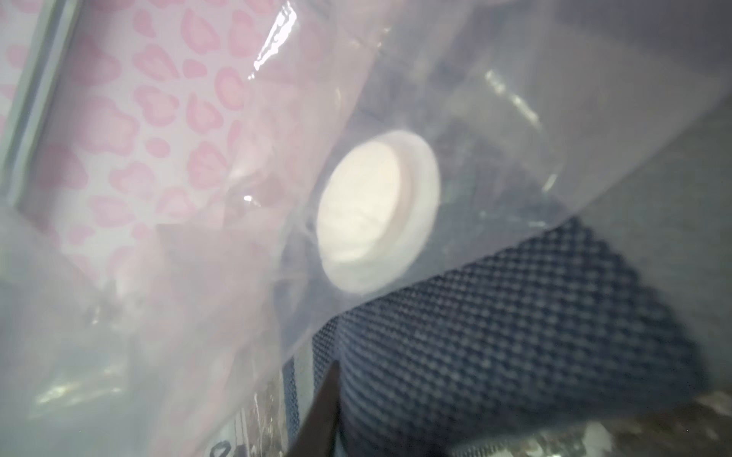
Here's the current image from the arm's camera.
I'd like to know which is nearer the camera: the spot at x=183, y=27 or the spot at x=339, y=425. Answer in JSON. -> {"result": "spot at x=339, y=425"}
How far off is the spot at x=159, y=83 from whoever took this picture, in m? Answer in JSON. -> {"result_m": 0.450}
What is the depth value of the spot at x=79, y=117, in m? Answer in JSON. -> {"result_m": 0.412}
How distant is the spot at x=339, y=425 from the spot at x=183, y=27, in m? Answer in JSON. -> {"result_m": 0.620}
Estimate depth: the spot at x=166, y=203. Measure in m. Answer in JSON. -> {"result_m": 0.487}
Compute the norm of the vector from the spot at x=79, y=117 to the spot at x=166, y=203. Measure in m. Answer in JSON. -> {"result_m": 0.165}
